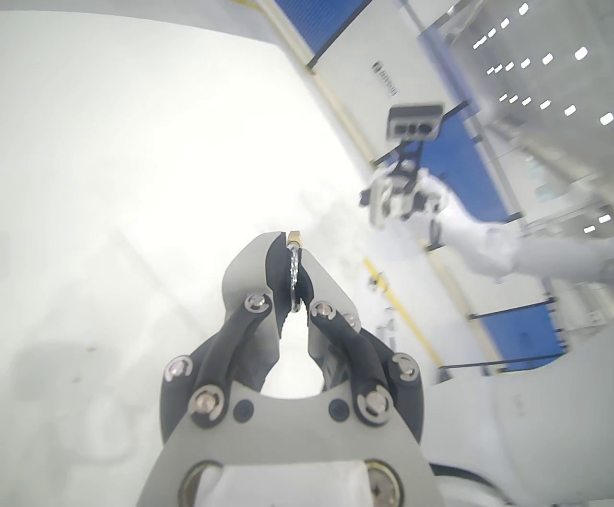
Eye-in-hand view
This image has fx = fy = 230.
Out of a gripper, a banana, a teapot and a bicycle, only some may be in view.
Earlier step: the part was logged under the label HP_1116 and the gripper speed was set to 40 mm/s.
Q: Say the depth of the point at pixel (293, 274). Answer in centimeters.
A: 11.3 cm.
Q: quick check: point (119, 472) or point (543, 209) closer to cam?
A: Point (119, 472).
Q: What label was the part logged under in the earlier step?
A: The part was logged under the label HP_1116.
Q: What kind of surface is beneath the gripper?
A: It is a smooth, plain white surface.
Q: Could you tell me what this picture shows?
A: A grey two-fingered gripper holds a small shiny metallic object over a white surface, with a white robot arm and blue and white panels in the background.
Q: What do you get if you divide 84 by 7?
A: It's 12.
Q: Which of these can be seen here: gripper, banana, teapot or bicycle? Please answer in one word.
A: Gripper
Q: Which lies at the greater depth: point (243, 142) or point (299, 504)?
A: Point (243, 142).
